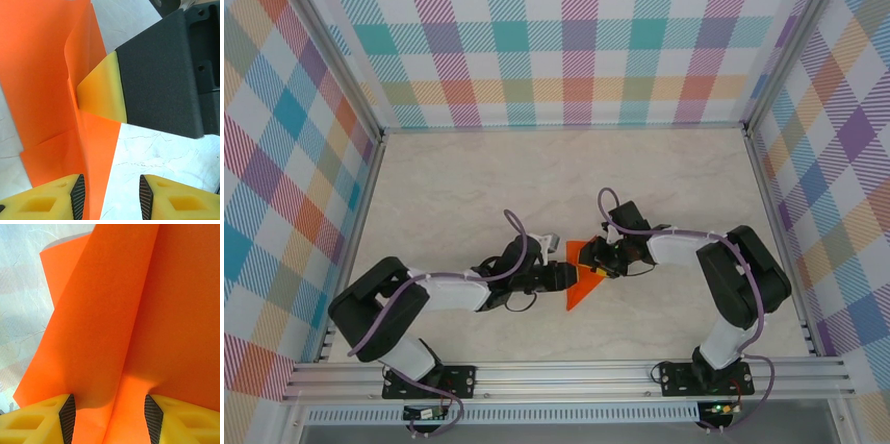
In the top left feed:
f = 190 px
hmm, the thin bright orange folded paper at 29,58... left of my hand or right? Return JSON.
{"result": "left"}

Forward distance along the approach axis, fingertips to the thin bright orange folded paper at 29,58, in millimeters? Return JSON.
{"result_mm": 59}

